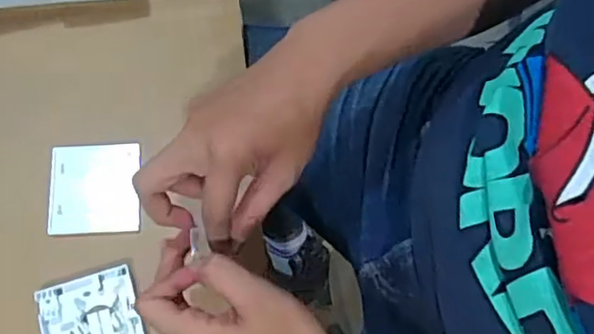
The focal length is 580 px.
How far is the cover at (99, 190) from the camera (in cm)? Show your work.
Edges: (48, 199), (138, 199)
Real span: about 8.8 cm
Span in pixels = 138 - 48 = 90 px
Distance from the camera = focal length * real span / span in pixels = 580 * 8.8 / 90 = 56.7 cm
